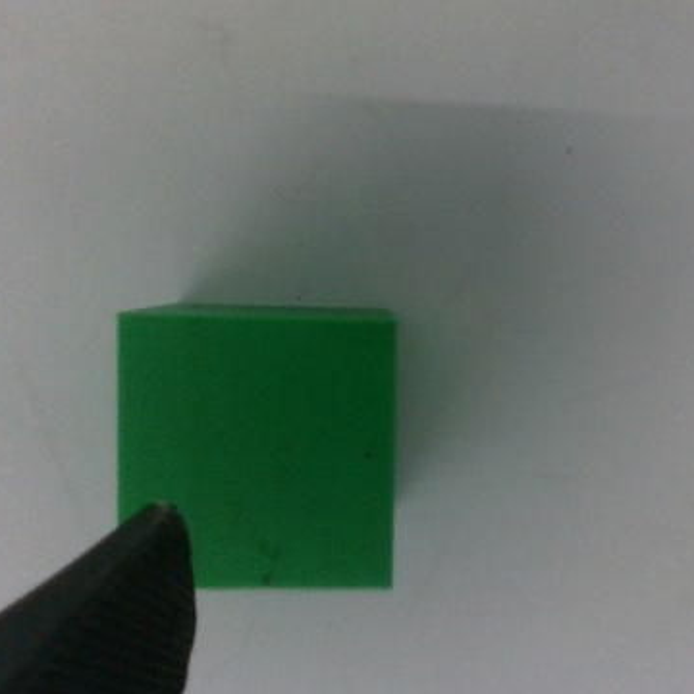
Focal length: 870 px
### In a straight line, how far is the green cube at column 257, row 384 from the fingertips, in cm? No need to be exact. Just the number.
5

